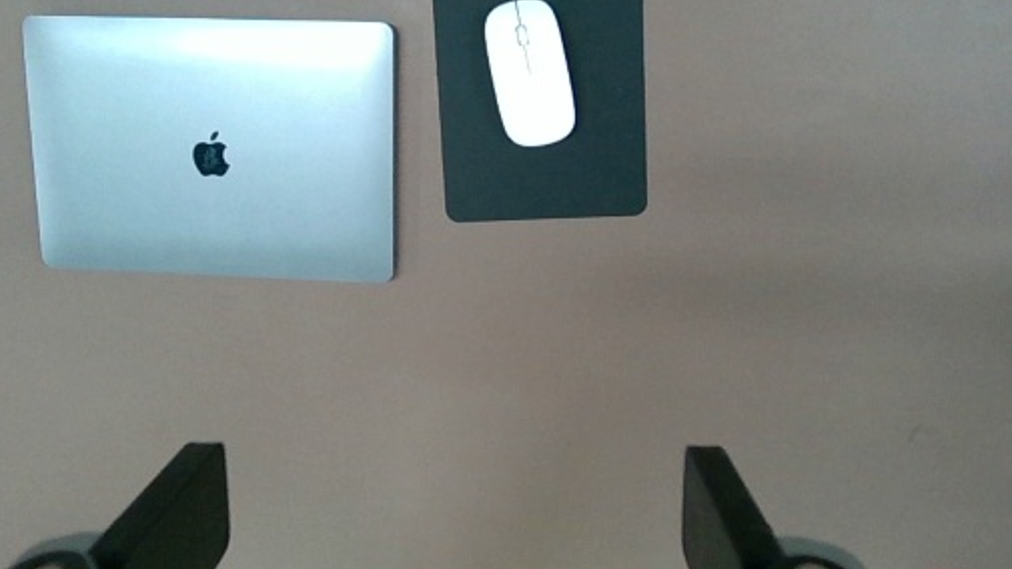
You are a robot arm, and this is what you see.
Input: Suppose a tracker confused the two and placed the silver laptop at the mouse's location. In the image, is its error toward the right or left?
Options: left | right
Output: right
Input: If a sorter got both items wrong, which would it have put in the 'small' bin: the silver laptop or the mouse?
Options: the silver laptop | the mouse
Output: the silver laptop
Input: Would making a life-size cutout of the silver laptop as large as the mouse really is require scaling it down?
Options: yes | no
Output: yes
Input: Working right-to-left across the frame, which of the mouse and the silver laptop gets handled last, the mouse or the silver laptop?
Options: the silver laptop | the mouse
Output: the silver laptop
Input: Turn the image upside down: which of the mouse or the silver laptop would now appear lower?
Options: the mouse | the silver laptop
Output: the mouse
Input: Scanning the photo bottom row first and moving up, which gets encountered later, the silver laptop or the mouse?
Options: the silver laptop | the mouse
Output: the mouse
